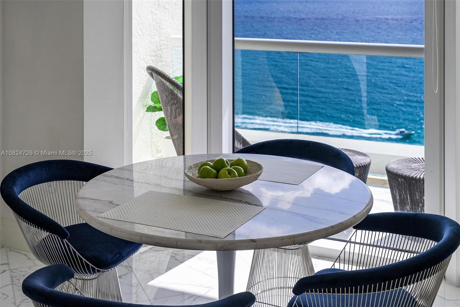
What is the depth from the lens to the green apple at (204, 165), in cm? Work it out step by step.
Opposite edges: (197, 169), (212, 163)
Real size parallel to the image plane ≈ 6.6 cm
Size in pixels = √((212 − 197)² + (169 − 163)²) = 16 px
Focal length ≈ 680 px
Depth = focal length × real size / size in pixels = 680 × 6.6 / 16 = 280.5 cm
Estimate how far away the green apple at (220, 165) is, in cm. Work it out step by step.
Opposite edges: (212, 168), (227, 160)
Real size parallel to the image plane ≈ 7.0 cm
Size in pixels = √((227 − 212)² + (168 − 160)²) = 17 px
Depth = focal length × real size / size in pixels = 680 × 7.0 / 17 = 280.0 cm
